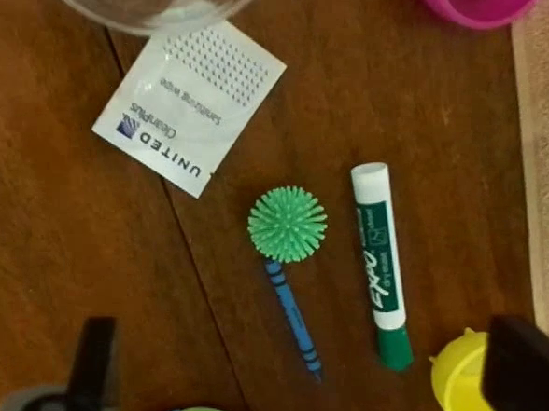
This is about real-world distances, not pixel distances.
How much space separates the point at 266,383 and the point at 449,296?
0.118m

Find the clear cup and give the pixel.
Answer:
(148, 6)

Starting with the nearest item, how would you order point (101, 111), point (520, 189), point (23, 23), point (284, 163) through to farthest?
point (23, 23) < point (101, 111) < point (284, 163) < point (520, 189)

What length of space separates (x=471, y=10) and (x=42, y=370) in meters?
0.284

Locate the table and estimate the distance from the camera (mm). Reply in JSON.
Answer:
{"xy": [13, 207], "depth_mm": 329}

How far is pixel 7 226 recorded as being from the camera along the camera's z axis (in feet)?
1.082

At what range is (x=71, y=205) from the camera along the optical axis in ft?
1.106

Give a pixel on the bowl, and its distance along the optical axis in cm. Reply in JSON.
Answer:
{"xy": [457, 379], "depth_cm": 40.6}

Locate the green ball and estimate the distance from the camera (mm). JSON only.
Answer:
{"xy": [288, 224], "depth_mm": 340}

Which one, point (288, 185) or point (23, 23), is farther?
point (288, 185)

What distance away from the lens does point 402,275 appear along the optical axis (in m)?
0.402

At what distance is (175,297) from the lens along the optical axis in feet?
1.200

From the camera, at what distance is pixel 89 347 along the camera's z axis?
5.24 inches

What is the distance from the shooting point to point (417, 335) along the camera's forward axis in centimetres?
41.5

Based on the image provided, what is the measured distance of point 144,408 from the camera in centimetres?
37.7

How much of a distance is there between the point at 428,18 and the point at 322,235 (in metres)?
0.123

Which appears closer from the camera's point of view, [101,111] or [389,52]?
[101,111]

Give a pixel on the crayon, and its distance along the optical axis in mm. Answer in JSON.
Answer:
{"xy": [292, 320], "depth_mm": 374}

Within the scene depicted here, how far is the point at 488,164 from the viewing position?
0.400 metres

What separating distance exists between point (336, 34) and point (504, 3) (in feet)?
0.257

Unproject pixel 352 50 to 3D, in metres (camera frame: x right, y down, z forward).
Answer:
(0.038, -0.078, 0.360)

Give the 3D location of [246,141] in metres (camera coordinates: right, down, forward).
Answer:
(-0.015, -0.033, 0.356)
